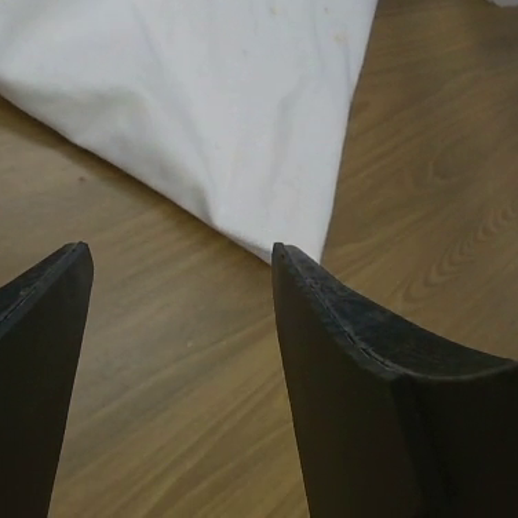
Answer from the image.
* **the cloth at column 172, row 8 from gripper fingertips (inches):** 6.0
